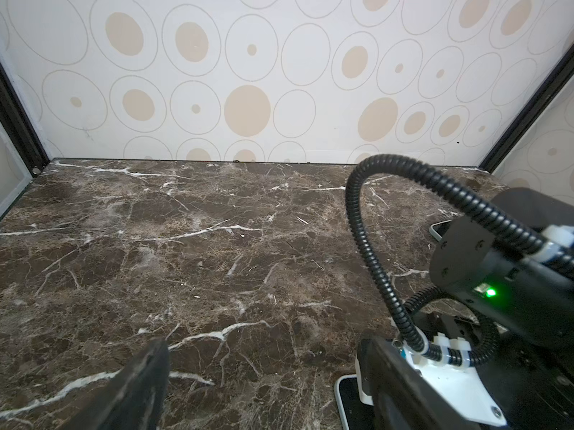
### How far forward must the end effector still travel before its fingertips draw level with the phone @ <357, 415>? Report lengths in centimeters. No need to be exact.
7 cm

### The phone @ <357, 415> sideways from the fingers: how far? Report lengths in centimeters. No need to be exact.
right: 9 cm

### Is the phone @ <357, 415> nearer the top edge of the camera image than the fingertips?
no

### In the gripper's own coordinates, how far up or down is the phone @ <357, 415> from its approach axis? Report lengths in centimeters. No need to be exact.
down: 19 cm

